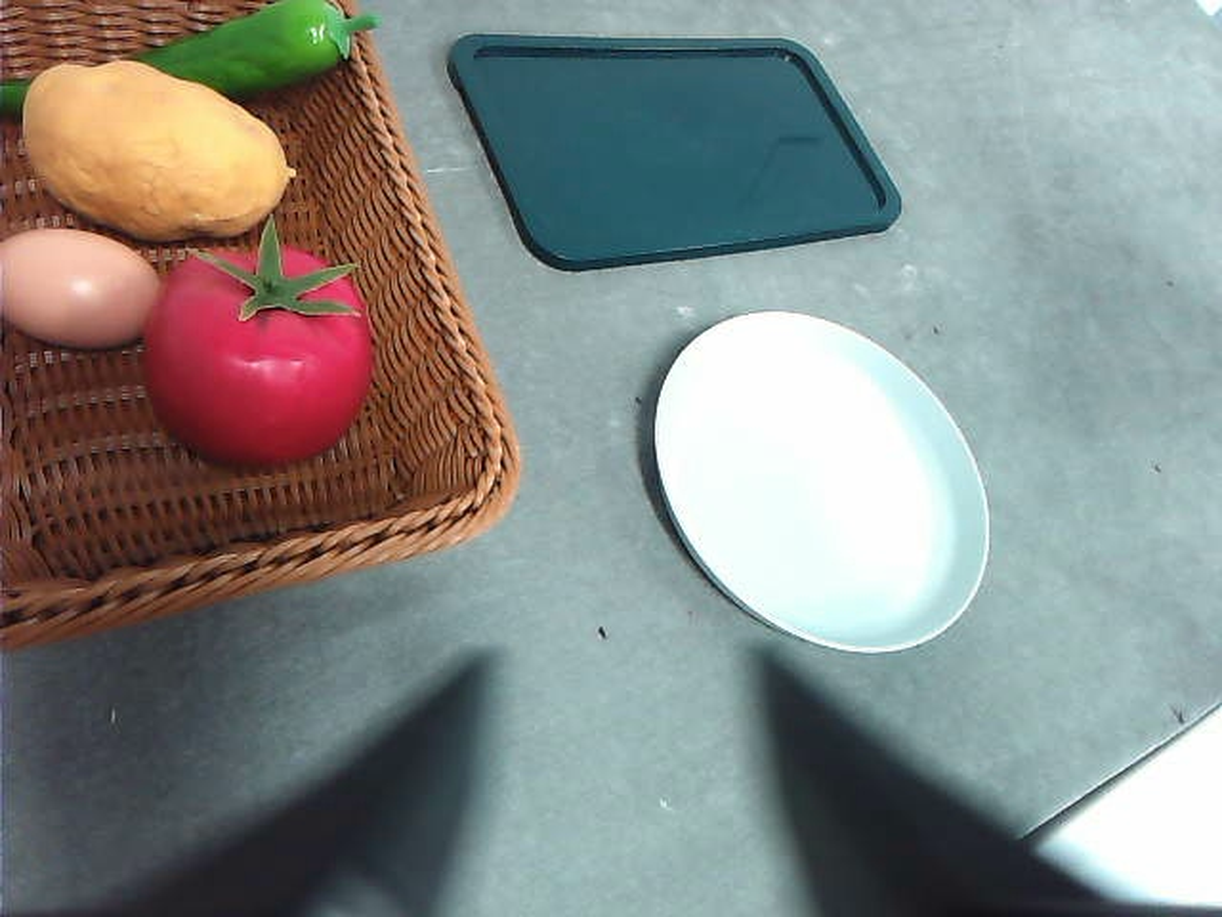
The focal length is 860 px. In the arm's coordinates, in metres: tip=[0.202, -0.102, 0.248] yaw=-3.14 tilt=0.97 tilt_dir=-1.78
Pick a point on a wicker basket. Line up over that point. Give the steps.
Wicker basket: pixel (430, 411)
Going straight down, the gripper lands at: (438, 887)
Error right in the picture ≈ -0.028 m
Error up in the picture ≈ 0.164 m
Picture right, in the arm's axes = (cos(yaw), sin(yaw)) = (cos(-3.14), sin(-3.14)) = (-1.000, -0.002)
Picture up, in the arm's axes = (-sin(yaw), cos(yaw)) = (0.002, -1.000)
Move = error right × picture right + error up × picture up = -0.028 × (-1.000, -0.002) + 0.164 × (0.002, -1.000) = (0.028, -0.164) m
Goal = tip + move = (0.202, -0.102) + (0.028, -0.164) = (0.230, -0.266) m
Distance to move = √(0.028² + (-0.164)²) = 0.166 m
Lined up before the move (within 0.02 m)? 0.166 ≥ 0.02, so no
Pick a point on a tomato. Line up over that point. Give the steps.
Tomato: pixel (258, 358)
Going straight down, the gripper lands at: (438, 887)
Error right in the picture ≈ -0.086 m
Error up in the picture ≈ 0.143 m
Picture right, in the arm's axes = (cos(yaw), sin(yaw)) = (cos(-3.14), sin(-3.14)) = (-1.000, -0.002)
Picture up, in the arm's axes = (-sin(yaw), cos(yaw)) = (0.002, -1.000)
Move = error right × picture right + error up × picture up = -0.086 × (-1.000, -0.002) + 0.143 × (0.002, -1.000) = (0.086, -0.143) m
Goal = tip + move = (0.202, -0.102) + (0.086, -0.143) = (0.288, -0.245) m
Distance to move = √(0.086² + (-0.143)²) = 0.167 m
Lined up before the move (within 0.02 m)? 0.167 ≥ 0.02, so no
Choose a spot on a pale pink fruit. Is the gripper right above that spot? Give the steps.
Pale pink fruit: pixel (71, 289)
Going straight down, the gripper lands at: (438, 887)
Error right in the picture ≈ -0.158 m
Error up in the picture ≈ 0.180 m
Picture right, in the arm's axes = (cos(yaw), sin(yaw)) = (cos(-3.14), sin(-3.14)) = (-1.000, -0.002)
Picture up, in the arm's axes = (-sin(yaw), cos(yaw)) = (0.002, -1.000)
Move = error right × picture right + error up × picture up = -0.158 × (-1.000, -0.002) + 0.180 × (0.002, -1.000) = (0.158, -0.180) m
Goal = tip + move = (0.202, -0.102) + (0.158, -0.180) = (0.360, -0.282) m
Distance to move = √(0.158² + (-0.180)²) = 0.240 m
Lined up (within 0.02 m)? 0.240 ≥ 0.02, so no
